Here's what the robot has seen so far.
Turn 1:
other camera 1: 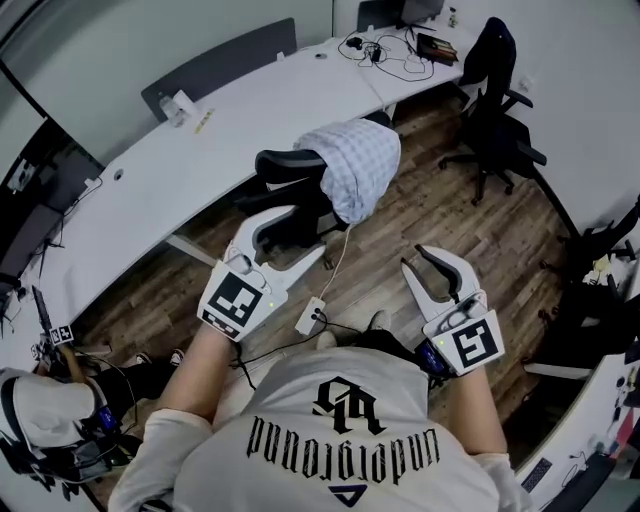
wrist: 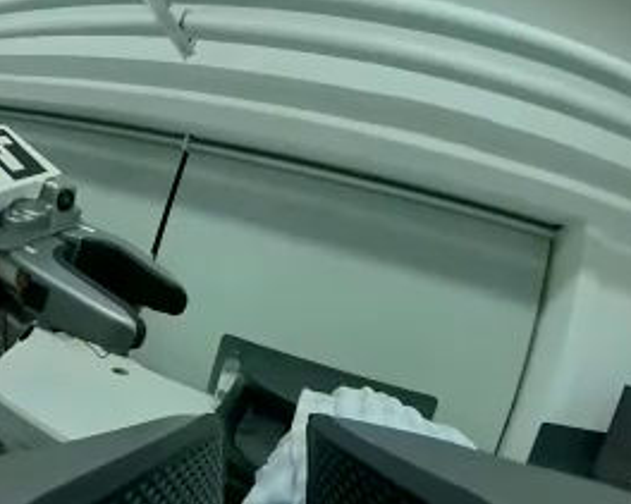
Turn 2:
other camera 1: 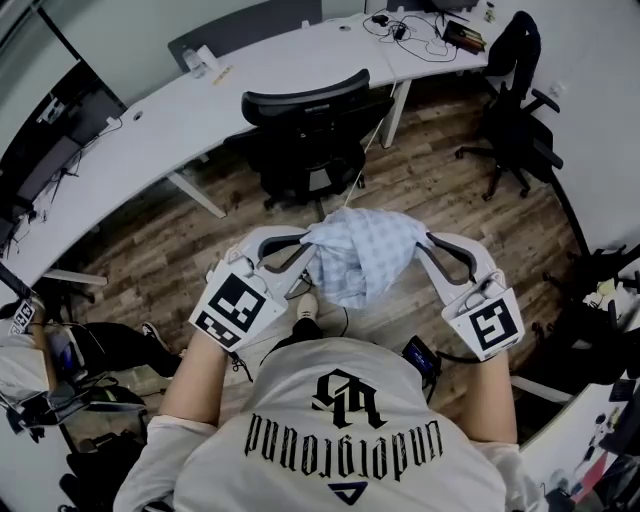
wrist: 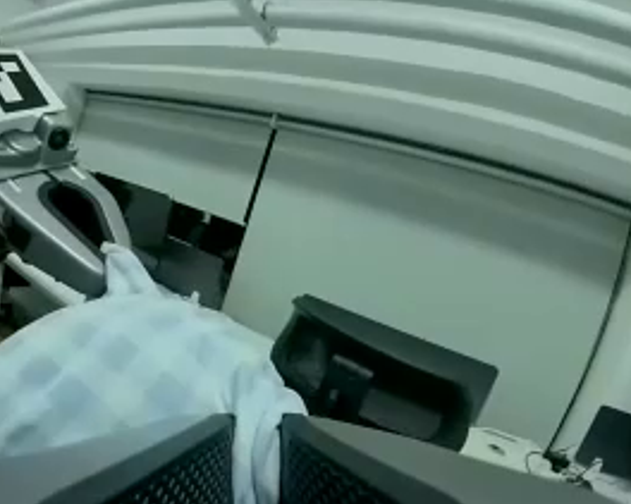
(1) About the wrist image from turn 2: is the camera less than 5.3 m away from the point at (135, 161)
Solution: yes
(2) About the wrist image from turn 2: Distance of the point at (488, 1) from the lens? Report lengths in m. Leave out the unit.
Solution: 0.84
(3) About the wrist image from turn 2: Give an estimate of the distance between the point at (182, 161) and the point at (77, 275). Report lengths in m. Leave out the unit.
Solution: 2.03
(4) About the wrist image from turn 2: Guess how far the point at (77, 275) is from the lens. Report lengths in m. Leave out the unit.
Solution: 0.19
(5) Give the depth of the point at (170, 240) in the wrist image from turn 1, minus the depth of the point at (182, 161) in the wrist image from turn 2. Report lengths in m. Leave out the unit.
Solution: -0.44
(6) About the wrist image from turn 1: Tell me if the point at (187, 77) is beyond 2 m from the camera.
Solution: no
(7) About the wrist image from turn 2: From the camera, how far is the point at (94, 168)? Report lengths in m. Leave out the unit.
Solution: 2.30
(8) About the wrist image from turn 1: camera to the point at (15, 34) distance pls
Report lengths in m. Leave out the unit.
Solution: 1.21
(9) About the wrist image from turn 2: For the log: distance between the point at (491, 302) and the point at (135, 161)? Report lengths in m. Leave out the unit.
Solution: 2.21
